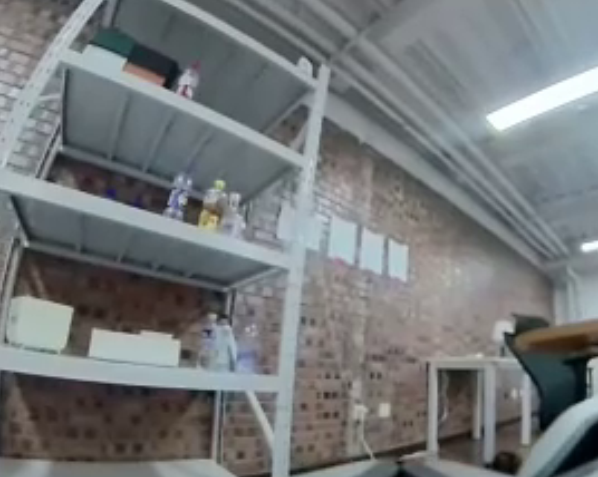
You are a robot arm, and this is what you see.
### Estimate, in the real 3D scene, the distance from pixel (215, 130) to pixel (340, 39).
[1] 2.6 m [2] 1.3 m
2

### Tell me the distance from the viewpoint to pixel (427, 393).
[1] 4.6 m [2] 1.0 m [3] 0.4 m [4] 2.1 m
4

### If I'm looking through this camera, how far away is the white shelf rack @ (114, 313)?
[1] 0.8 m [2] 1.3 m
2

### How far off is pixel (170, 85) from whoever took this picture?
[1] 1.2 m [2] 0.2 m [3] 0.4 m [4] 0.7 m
1

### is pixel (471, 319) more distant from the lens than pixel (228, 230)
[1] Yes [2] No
1

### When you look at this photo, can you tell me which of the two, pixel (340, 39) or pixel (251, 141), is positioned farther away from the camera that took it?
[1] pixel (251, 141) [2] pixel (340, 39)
2

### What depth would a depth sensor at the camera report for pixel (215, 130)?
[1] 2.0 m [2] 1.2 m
2

